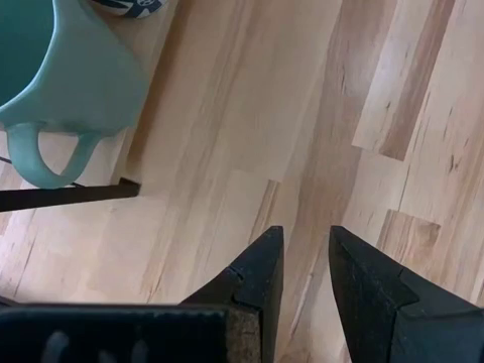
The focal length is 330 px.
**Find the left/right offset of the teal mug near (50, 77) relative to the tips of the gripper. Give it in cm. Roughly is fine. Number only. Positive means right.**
-11

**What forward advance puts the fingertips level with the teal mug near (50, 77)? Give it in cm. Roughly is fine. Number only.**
6

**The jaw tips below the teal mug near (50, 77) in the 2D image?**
yes

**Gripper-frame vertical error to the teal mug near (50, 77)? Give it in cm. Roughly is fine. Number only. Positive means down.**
-5

